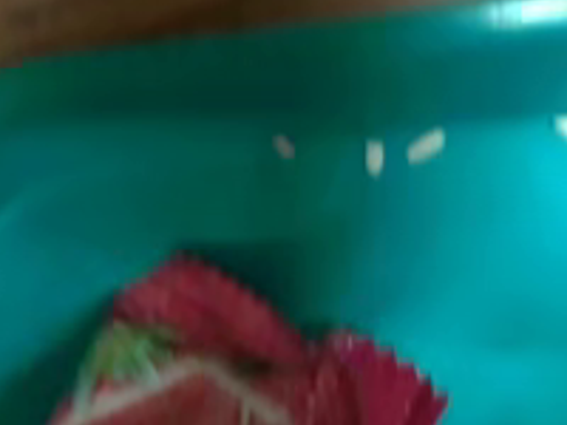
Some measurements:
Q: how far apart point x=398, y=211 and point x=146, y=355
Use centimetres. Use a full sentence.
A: Measured point to point, point x=398, y=211 and point x=146, y=355 are 3.8 centimetres apart.
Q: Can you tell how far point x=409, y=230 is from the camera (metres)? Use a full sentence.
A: Relative to the camera, point x=409, y=230 sits at a depth of 0.121 metres.
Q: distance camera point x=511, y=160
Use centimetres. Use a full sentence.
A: From the lens, point x=511, y=160 is about 11.8 centimetres away.
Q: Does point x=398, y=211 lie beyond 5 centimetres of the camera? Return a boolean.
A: True
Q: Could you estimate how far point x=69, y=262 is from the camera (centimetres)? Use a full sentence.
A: The estimated depth of point x=69, y=262 from the camera is 12.6 centimetres.
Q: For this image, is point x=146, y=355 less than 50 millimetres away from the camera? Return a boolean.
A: False
